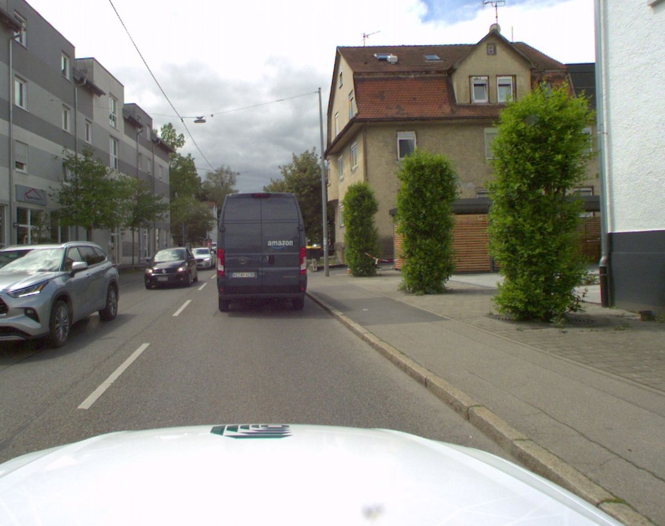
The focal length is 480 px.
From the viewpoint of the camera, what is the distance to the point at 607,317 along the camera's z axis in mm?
8610

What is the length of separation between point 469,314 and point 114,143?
29612mm

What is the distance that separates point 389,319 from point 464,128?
70.4 feet

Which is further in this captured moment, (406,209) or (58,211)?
(58,211)

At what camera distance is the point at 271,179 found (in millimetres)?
39743

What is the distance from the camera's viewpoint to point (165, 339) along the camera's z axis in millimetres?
7620

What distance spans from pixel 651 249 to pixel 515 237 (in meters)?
2.17

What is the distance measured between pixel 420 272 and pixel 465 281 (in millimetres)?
3490

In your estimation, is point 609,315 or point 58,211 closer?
point 609,315

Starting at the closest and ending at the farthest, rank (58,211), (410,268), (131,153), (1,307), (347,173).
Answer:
(1,307) → (410,268) → (58,211) → (347,173) → (131,153)

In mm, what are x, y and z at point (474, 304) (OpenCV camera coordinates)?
(2806, 829, 10842)

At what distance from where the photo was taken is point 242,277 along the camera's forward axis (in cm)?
1027

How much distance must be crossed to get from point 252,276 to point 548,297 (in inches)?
217

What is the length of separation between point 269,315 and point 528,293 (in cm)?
511

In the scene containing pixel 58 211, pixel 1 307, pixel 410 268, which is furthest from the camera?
pixel 58 211

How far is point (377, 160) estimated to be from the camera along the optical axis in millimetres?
27267

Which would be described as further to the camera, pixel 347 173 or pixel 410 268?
pixel 347 173

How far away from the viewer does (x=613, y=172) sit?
9.78 m

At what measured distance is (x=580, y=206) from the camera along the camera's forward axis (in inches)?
341

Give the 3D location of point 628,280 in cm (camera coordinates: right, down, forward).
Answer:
(494, 28, 948)

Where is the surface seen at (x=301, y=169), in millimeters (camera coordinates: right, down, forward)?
(-2961, -7778, 40465)

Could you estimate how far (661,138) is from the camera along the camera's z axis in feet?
28.7

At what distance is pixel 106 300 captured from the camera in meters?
9.49
